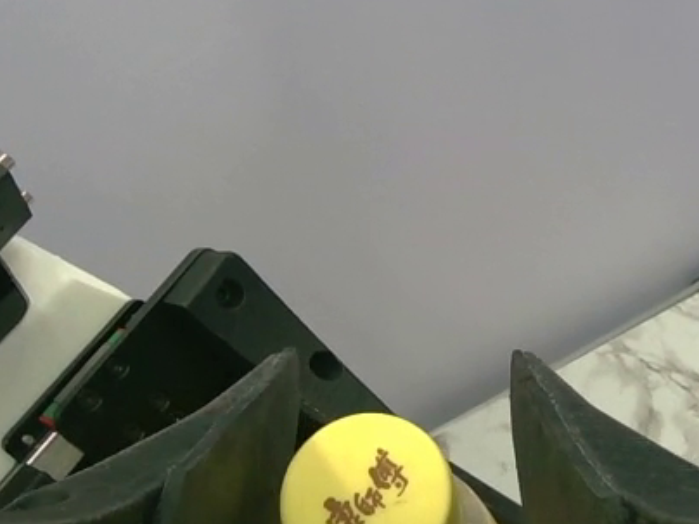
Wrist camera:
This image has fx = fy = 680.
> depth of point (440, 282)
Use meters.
0.750 metres.
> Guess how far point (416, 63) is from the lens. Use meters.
0.617 metres.
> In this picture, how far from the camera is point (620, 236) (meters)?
0.808 metres.
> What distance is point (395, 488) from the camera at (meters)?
0.110 metres.
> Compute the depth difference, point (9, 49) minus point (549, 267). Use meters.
-0.275 metres.
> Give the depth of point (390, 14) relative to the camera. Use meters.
0.588 metres.
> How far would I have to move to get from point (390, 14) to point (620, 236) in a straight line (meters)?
0.412 metres.
